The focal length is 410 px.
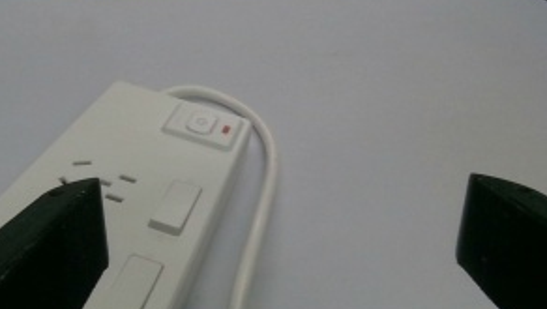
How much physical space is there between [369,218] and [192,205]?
105 millimetres

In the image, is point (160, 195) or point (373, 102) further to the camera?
point (373, 102)

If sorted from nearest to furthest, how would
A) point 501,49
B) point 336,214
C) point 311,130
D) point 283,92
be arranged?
point 336,214, point 311,130, point 283,92, point 501,49

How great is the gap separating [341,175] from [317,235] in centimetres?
5.3

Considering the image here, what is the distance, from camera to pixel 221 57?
1.079 feet

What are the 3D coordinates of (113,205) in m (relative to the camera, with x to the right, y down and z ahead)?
(-0.070, 0.022, 0.171)

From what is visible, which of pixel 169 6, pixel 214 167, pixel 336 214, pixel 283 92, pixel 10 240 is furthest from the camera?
pixel 169 6

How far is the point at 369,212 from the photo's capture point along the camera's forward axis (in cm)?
23.5

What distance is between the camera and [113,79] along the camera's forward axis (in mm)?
280

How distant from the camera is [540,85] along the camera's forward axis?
401 millimetres

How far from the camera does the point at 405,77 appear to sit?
361 millimetres

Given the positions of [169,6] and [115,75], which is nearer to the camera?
[115,75]

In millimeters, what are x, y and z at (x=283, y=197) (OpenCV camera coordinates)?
(5, 25, 230)

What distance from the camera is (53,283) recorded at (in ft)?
0.23

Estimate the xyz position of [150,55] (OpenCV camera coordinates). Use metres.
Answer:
(-0.096, -0.077, 0.312)

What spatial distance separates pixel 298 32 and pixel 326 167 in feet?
0.59

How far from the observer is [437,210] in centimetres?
24.7

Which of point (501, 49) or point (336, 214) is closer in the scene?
point (336, 214)

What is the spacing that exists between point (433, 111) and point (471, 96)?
0.05 metres

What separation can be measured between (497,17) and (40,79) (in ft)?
1.67

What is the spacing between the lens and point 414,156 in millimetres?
283

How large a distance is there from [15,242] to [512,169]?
12.12 inches

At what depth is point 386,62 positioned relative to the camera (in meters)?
0.38
